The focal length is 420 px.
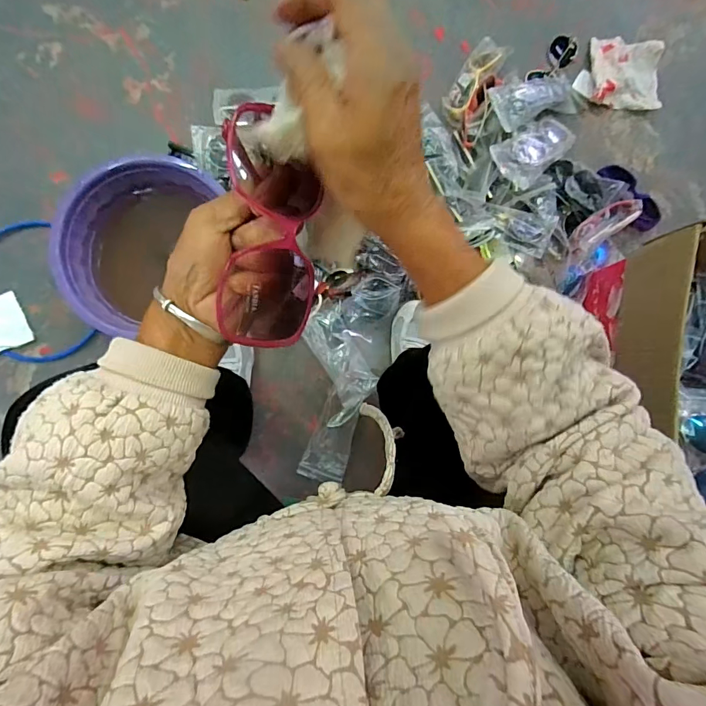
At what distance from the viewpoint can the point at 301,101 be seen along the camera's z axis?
0.21 metres

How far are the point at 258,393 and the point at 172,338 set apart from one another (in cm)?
49.9

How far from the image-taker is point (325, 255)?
73.7cm

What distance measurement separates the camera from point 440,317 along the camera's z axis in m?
0.25

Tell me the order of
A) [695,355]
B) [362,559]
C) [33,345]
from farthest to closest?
[33,345] → [695,355] → [362,559]

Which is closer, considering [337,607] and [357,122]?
[337,607]

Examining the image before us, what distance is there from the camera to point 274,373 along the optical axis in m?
0.76

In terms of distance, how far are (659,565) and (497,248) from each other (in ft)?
2.19

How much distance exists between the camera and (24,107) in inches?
31.35

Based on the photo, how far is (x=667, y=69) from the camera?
814mm

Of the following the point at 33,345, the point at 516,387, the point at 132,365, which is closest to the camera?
the point at 516,387

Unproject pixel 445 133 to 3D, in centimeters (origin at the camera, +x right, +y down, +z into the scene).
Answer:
(17.4, -41.2, 78.1)

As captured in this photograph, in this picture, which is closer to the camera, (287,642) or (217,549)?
(287,642)

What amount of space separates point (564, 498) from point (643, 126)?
0.90 metres

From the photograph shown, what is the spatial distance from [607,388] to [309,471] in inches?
22.80

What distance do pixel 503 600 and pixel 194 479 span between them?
59.6cm

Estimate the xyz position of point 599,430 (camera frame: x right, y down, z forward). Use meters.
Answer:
(0.140, 0.044, 0.236)

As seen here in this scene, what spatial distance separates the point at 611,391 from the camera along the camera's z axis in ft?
0.80

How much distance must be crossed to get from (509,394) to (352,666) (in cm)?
15.7

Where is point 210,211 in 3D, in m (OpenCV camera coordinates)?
(-0.086, -0.085, 0.251)

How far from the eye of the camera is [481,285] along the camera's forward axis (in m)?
0.24

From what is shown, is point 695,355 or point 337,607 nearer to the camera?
point 337,607

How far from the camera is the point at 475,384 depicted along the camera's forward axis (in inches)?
9.63
